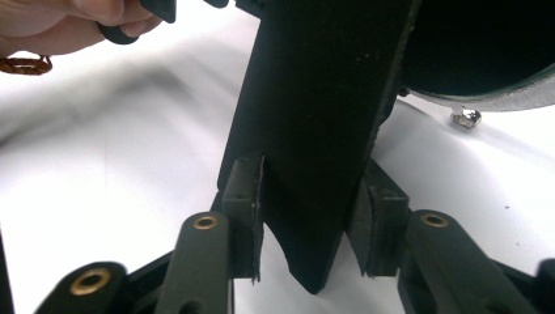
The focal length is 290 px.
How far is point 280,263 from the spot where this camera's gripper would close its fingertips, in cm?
3.9

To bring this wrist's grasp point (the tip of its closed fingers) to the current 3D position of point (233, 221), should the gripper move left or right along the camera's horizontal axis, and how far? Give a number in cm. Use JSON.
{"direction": "left", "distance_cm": 2.0}

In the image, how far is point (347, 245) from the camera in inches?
4.70

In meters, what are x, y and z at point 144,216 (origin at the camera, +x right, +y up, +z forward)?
(-0.067, -0.031, 0.144)

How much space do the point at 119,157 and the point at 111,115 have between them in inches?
1.68

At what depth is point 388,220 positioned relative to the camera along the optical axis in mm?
70

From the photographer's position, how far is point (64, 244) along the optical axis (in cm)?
14.4

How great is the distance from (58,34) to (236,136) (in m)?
0.13

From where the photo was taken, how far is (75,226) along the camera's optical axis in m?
0.15

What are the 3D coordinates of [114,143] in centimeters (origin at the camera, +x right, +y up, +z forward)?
(-10.3, 0.8, 18.0)

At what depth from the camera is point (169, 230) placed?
13.7cm

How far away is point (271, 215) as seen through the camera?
0.326 ft

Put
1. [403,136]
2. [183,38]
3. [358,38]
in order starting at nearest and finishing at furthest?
1. [358,38]
2. [403,136]
3. [183,38]

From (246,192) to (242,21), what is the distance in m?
0.20

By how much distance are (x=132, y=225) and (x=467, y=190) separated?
158mm

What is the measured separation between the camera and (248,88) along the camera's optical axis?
108 millimetres

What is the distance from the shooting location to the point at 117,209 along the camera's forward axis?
5.91 inches

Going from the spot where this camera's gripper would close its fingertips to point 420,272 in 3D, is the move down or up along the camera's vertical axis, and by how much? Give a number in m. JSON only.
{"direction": "down", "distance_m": 0.019}

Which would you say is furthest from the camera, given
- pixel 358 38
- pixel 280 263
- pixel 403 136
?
pixel 403 136

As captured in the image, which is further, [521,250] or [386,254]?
[521,250]

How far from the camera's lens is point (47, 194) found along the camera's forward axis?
16.6cm

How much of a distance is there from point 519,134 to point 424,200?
0.195 feet

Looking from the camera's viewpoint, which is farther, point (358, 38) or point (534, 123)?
point (534, 123)

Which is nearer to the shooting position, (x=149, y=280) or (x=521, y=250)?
(x=149, y=280)

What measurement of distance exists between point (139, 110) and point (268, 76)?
131 millimetres

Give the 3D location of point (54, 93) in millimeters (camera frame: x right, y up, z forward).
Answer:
(-179, 51, 226)

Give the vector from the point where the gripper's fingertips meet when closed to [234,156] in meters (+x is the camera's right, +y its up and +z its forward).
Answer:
(-0.026, 0.007, 0.005)
